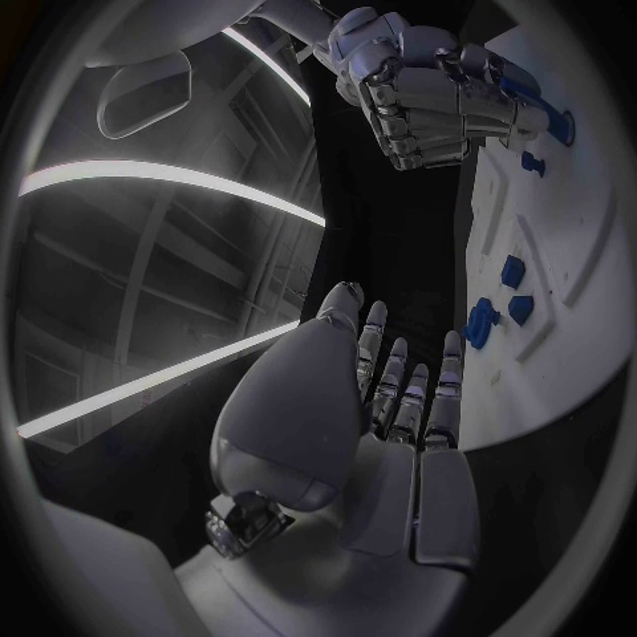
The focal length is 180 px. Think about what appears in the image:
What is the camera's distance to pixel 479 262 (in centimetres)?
23.4

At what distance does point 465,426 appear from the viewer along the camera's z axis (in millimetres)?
171

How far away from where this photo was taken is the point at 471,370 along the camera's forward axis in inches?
7.80

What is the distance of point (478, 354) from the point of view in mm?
187
